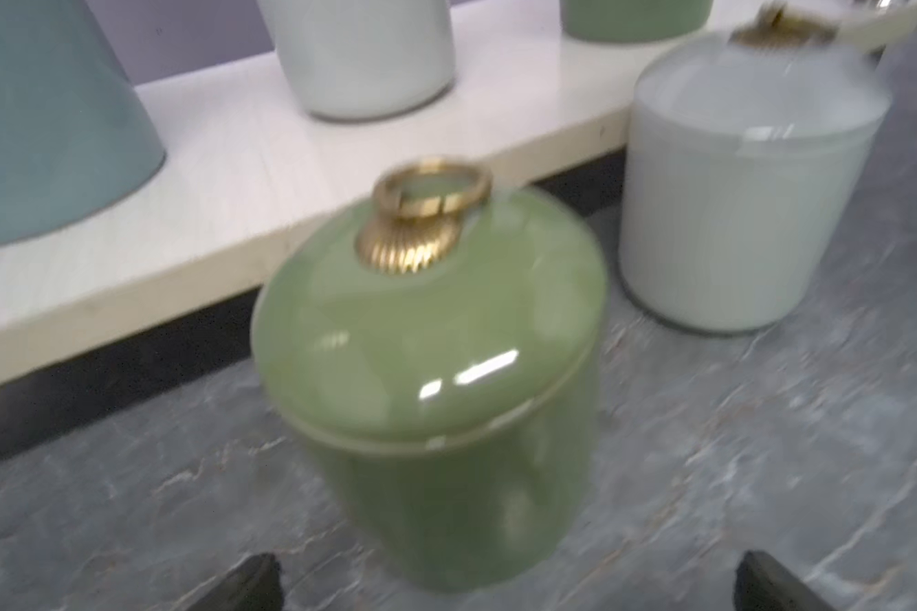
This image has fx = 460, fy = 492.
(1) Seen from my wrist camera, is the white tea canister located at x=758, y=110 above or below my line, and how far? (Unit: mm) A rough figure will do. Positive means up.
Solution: +78
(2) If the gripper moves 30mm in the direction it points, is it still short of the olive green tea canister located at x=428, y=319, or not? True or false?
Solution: false
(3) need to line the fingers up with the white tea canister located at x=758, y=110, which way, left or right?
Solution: right
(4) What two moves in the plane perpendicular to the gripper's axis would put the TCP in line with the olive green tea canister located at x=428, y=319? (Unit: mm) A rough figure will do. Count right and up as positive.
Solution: [-12, +50]
